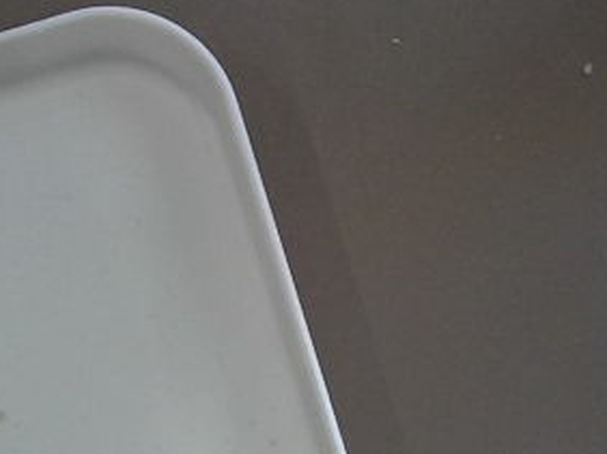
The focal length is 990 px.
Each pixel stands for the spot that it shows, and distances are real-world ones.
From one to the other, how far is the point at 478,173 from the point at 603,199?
34mm

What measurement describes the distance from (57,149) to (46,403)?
0.068 meters

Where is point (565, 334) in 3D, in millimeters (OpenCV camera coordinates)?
(69, 29, 267)

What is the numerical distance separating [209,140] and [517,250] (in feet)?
0.287

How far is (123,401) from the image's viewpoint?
0.847 ft

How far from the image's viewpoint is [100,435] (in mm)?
257

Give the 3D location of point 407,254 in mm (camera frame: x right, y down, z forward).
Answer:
(28, 8, 267)

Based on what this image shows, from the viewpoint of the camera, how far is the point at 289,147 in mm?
270

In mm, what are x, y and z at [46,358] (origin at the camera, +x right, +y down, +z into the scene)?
(-68, 35, 258)

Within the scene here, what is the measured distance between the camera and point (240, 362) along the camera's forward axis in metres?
0.261

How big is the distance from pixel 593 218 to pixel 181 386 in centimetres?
11.9

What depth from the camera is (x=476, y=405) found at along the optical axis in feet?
0.863

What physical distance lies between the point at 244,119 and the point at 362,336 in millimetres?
67

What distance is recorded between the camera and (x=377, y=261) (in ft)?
0.875

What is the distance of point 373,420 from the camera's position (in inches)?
10.28

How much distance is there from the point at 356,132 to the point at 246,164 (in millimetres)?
31

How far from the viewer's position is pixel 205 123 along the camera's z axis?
10.52 inches

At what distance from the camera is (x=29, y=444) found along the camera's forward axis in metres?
0.255
